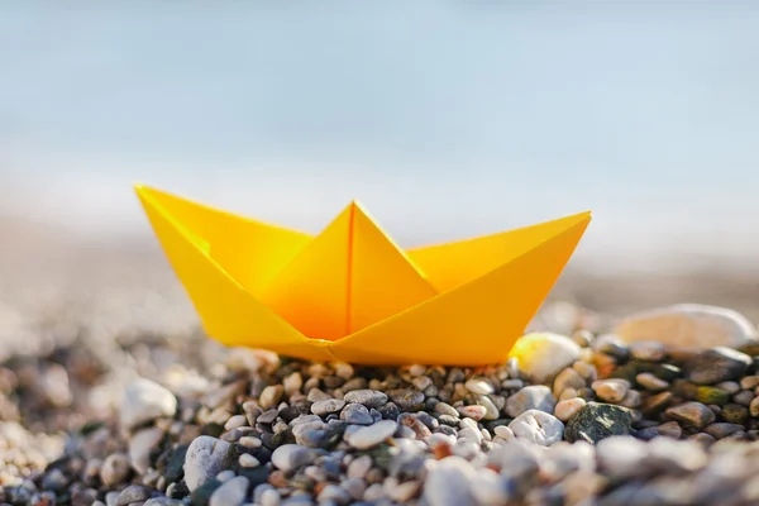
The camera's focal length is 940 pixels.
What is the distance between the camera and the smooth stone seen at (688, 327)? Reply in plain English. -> The smooth stone seen at (688, 327) appears at a camera distance of 15.4 in.
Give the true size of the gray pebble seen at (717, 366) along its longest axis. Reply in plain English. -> The span of the gray pebble seen at (717, 366) along its longest direction is 0.9 in.
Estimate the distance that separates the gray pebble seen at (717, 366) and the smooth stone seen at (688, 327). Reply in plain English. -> Straight-line distance, the gray pebble seen at (717, 366) to the smooth stone seen at (688, 327): 1.5 in.
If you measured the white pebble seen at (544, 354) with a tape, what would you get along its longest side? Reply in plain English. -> The length of the white pebble seen at (544, 354) is about 1.1 in.
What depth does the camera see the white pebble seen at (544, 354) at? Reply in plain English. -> The z-distance from the camera to the white pebble seen at (544, 354) is 14.5 in.
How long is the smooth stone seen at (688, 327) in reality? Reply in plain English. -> End to end, the smooth stone seen at (688, 327) spans about 2.3 in.
